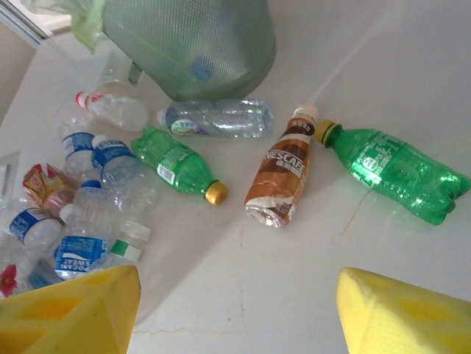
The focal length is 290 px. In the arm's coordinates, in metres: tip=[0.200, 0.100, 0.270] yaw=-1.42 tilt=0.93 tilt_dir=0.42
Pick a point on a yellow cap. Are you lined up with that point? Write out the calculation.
Yellow cap: pixel (215, 192)
Going straight down, the gripper lands at: (316, 298)
Offset right in the image ≈ -0.111 m
Offset up in the image ≈ 0.126 m
Image right, in the arm's axes = (cos(yaw), sin(yaw)) = (cos(-1.42), sin(-1.42)) = (0.150, -0.989)
Image up, in the arm's axes = (-sin(yaw), cos(yaw)) = (0.989, 0.150)
Move = offset right × image right + offset up × image up = -0.111 × (0.150, -0.989) + 0.126 × (0.989, 0.150) = (0.108, 0.129) m
Goal = tip + move = (0.200, 0.100) + (0.108, 0.129) = (0.308, 0.229) m
Distance to move = √(0.108² + 0.129²) = 0.168 m
Lined up (within 0.02 m)? 0.168 ≥ 0.02, so no
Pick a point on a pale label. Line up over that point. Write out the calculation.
Pale label: pixel (185, 127)
Going straight down, the gripper lands at: (316, 298)
Offset right in the image ≈ -0.159 m
Offset up in the image ≈ 0.233 m
Image right, in the arm's axes = (cos(yaw), sin(yaw)) = (cos(-1.42), sin(-1.42)) = (0.150, -0.989)
Image up, in the arm's axes = (-sin(yaw), cos(yaw)) = (0.989, 0.150)
Move = offset right × image right + offset up × image up = -0.159 × (0.150, -0.989) + 0.233 × (0.989, 0.150) = (0.207, 0.192) m
Goal = tip + move = (0.200, 0.100) + (0.207, 0.192) = (0.407, 0.292) m
Distance to move = √(0.207² + 0.192²) = 0.282 m
Lined up to begin with (within 0.02 m)? 0.282 ≥ 0.02, so no
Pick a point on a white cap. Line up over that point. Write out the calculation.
White cap: pixel (305, 111)
Going straight down, the gripper lands at: (316, 298)
Offset right in the image ≈ 0.014 m, ignoring height (the point only appears left of the landing spot because of the viewpoint)
Offset up in the image ≈ 0.222 m
Image right, in the arm's axes = (cos(yaw), sin(yaw)) = (cos(-1.42), sin(-1.42)) = (0.150, -0.989)
Image up, in the arm's axes = (-sin(yaw), cos(yaw)) = (0.989, 0.150)
Move = offset right × image right + offset up × image up = 0.014 × (0.150, -0.989) + 0.222 × (0.989, 0.150) = (0.222, 0.019) m
Goal = tip + move = (0.200, 0.100) + (0.222, 0.019) = (0.422, 0.119) m
Distance to move = √(0.222² + 0.019²) = 0.223 m
Lined up to begin with (within 0.02 m)? 0.223 ≥ 0.02, so no
